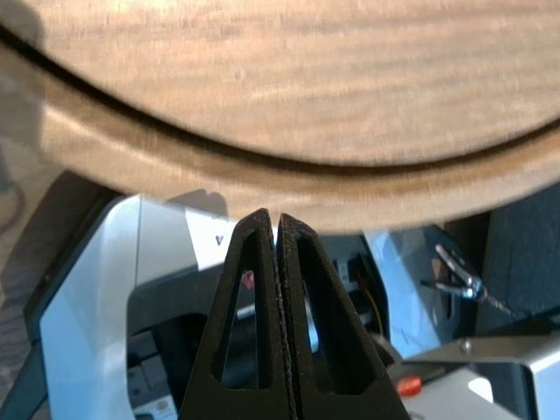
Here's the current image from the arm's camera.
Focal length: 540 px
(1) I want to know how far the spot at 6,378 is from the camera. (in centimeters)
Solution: 73.1
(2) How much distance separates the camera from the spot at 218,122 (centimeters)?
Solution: 15.6
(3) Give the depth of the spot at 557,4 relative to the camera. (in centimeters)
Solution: 19.2
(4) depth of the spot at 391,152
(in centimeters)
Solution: 18.4
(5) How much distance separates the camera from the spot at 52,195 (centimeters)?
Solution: 68.8
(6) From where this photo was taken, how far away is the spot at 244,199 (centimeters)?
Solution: 16.2
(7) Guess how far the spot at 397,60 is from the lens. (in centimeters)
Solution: 17.5
